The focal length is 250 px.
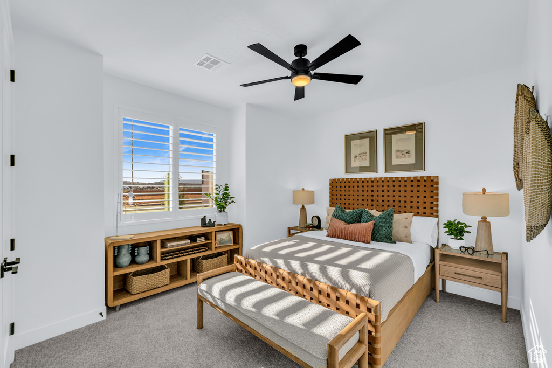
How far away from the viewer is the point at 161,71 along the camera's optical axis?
9.64ft

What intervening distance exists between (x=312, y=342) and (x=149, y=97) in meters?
3.48

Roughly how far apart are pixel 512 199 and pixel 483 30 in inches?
71.5

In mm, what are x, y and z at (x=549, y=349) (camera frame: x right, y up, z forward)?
(1328, -806, 1216)

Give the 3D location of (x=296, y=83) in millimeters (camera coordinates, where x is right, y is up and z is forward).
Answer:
(194, 965, 2398)

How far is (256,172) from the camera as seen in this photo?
4.18m

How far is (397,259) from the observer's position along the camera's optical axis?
2396 mm

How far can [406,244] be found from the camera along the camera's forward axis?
2975mm

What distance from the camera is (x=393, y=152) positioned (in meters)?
3.71

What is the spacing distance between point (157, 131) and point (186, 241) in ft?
5.18

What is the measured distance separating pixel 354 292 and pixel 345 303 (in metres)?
0.11

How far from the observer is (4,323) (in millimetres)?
1714

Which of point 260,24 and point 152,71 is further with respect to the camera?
point 152,71

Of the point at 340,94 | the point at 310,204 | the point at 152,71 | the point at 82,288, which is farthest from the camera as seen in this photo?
the point at 310,204

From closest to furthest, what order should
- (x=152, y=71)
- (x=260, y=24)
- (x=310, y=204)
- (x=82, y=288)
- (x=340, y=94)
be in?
(x=260, y=24)
(x=82, y=288)
(x=152, y=71)
(x=340, y=94)
(x=310, y=204)

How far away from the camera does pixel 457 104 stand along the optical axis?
3164mm

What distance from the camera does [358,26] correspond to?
2082 millimetres

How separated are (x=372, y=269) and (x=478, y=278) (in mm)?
1379

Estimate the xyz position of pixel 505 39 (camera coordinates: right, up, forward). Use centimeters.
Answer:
(210, 132, 229)

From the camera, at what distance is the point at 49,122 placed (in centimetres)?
228

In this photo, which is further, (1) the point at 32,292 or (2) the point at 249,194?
(2) the point at 249,194

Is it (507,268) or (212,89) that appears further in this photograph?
(212,89)

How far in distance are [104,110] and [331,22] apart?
275 centimetres
